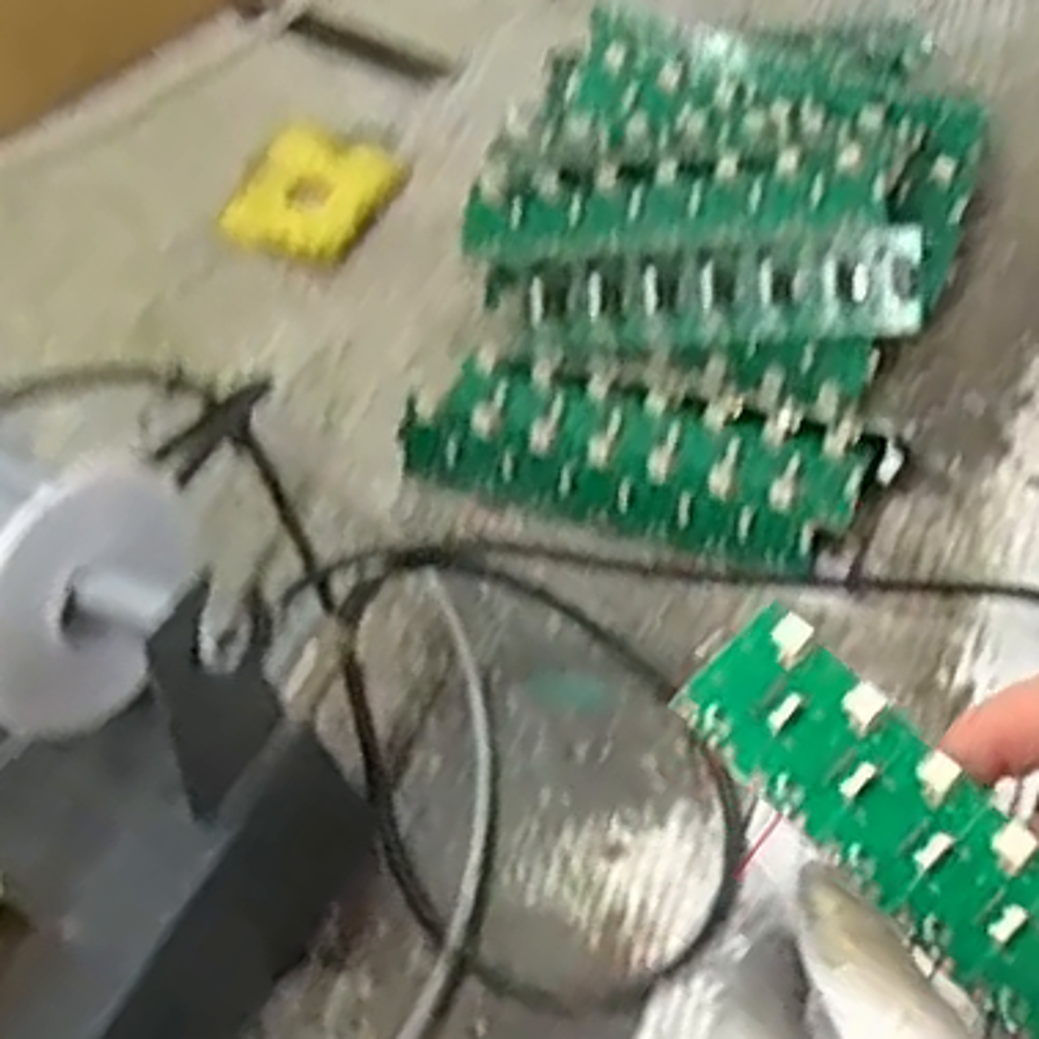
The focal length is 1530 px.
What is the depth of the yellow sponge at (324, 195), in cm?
55.8
